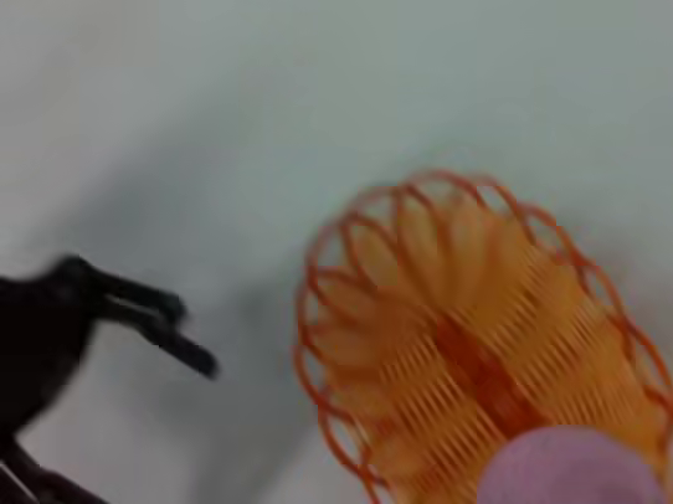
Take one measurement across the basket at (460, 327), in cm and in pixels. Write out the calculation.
Real span ≈ 14.3 cm
Opposite edges: (298, 338), (646, 336)
Span in pixels = √((646 − 298)² + (338 − 336)²) = 348 px
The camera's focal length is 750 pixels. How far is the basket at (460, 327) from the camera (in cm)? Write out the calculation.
Distance = focal length × real span ÷ span in pixels = 750 × 14.3 ÷ 348 = 30.8 cm
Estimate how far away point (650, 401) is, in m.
0.265
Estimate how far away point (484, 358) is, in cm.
31.9
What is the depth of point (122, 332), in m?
0.406
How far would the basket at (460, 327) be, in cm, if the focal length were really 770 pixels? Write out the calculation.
Distance = focal length × real span ÷ span in pixels = 770 × 14.3 ÷ 348 = 31.6 cm
